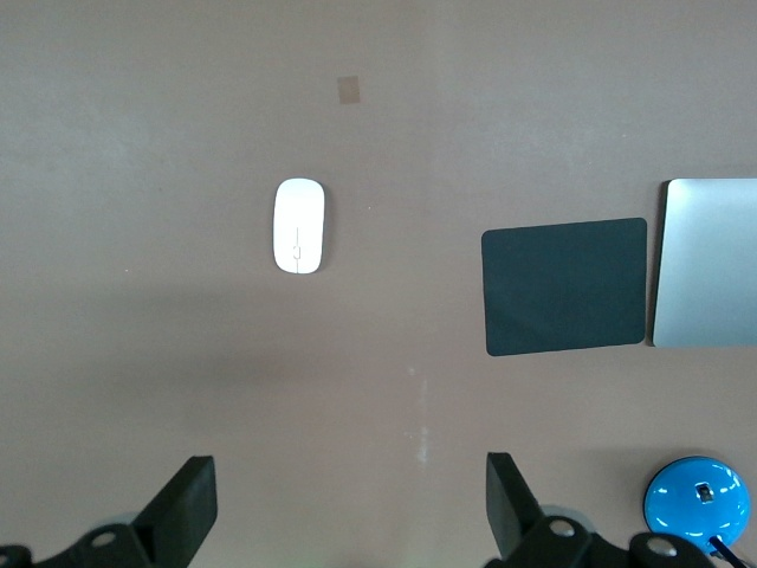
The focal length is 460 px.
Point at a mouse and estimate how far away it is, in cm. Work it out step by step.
Location: (301, 200)
Edges: (295, 272), (301, 178)
Size in the image = sqrt((301 - 295)**2 + (272 - 178)**2) = 94 px
True size ~ 11.2 cm
Depth = focal length * true size / size in the image = 460 * 11.2 / 94 = 54.8 cm
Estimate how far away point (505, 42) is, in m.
0.519
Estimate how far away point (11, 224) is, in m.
0.549
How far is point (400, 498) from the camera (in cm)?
63.1
